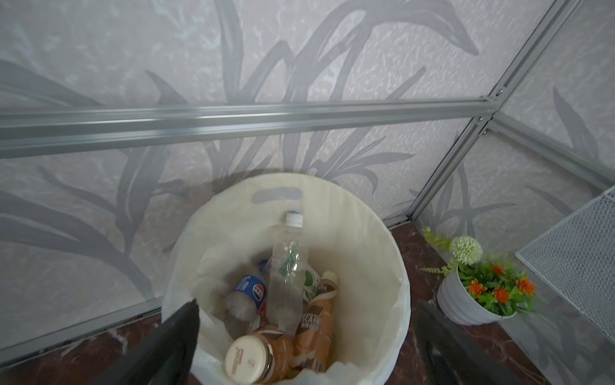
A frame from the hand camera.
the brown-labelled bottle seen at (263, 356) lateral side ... left
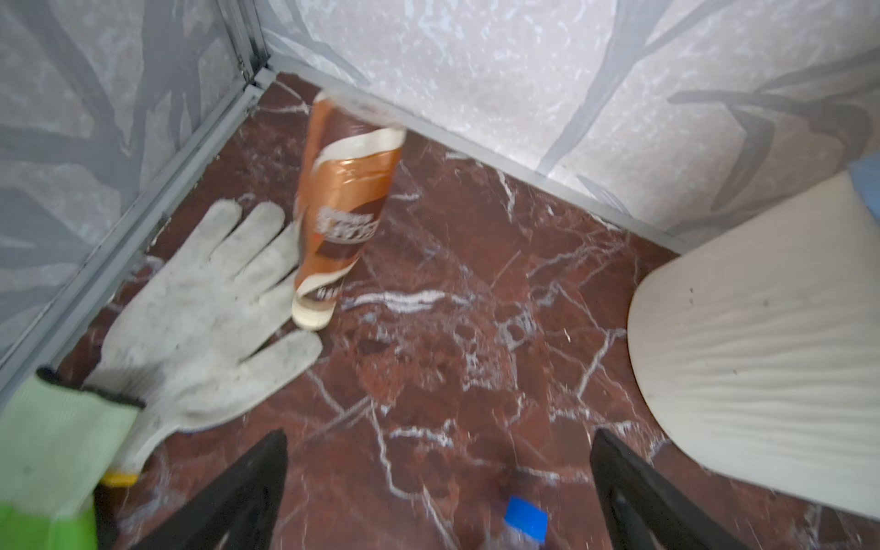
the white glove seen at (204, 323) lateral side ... left
